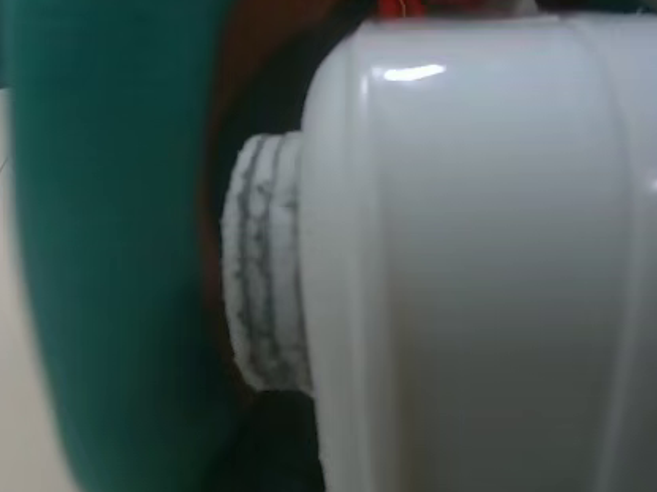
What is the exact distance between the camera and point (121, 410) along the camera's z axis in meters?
0.07

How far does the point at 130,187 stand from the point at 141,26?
1.5 centimetres

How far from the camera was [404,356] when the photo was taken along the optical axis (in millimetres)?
52

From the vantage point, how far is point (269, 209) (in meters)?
0.06

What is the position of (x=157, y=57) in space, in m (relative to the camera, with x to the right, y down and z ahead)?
(-0.016, -0.017, 0.060)

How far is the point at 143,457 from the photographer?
6.8 cm

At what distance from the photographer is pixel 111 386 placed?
65 millimetres

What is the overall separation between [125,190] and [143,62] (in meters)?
0.01

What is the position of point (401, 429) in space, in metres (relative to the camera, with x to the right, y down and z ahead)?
(0.006, 0.016, 0.053)

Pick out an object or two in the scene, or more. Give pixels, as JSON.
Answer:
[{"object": "flat white plastic box", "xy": [545, 331]}]

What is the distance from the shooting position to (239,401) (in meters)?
0.07

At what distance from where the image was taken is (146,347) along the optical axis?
0.06 metres

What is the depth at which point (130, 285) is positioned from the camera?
63 millimetres
